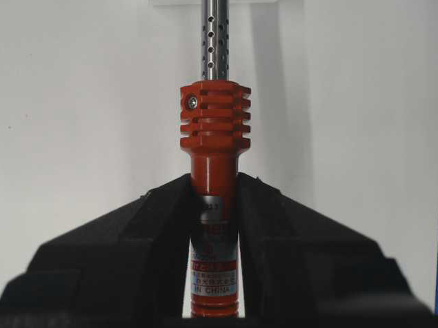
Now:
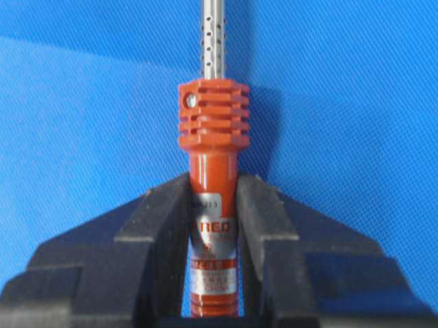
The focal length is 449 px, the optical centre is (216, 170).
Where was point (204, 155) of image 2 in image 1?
moved
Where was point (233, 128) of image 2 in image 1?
moved
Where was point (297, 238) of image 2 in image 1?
on the gripper
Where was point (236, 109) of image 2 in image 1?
moved
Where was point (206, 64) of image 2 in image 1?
moved
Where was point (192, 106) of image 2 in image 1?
moved
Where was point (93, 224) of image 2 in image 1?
on the gripper
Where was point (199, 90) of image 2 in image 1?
moved
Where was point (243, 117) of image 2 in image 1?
moved
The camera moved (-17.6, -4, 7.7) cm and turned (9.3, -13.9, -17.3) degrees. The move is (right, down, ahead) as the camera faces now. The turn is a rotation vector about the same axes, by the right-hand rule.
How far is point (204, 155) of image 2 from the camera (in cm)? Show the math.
In image 1: it moved, so can't triangulate
Depth by eye ≈ 14.7 cm
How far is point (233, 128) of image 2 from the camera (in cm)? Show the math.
In image 1: it moved, so can't triangulate
Depth by eye ≈ 14.5 cm
